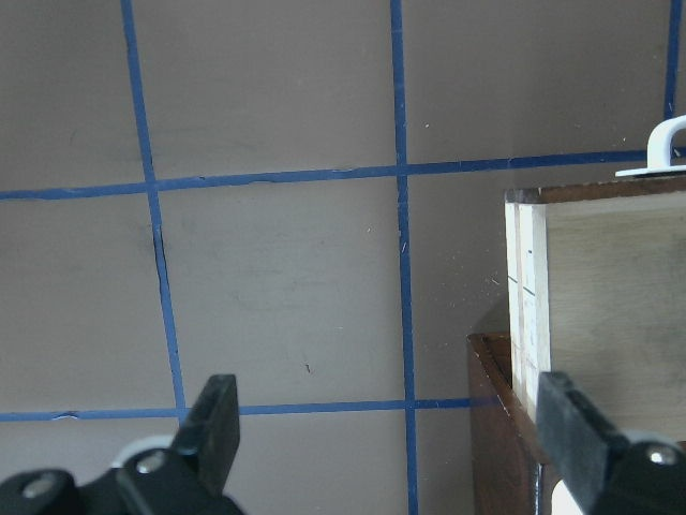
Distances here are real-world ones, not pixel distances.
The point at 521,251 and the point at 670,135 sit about 112 mm from each other.
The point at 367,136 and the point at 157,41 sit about 209 mm from each other.
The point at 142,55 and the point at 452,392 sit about 439 mm from each other.
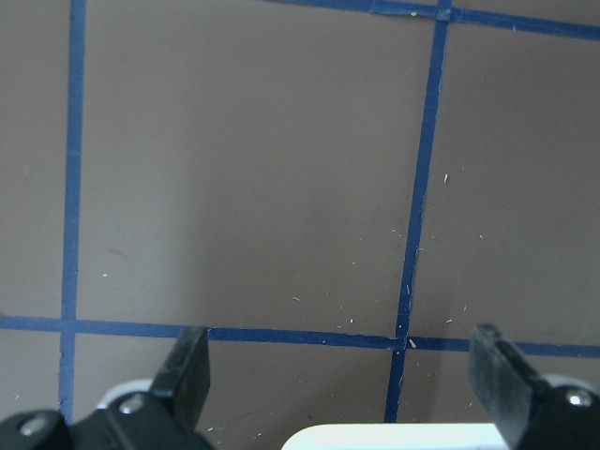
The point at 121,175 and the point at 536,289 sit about 316 mm from each other.
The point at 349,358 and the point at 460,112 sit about 198 mm from each other.
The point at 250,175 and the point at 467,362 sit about 217 mm from each other.
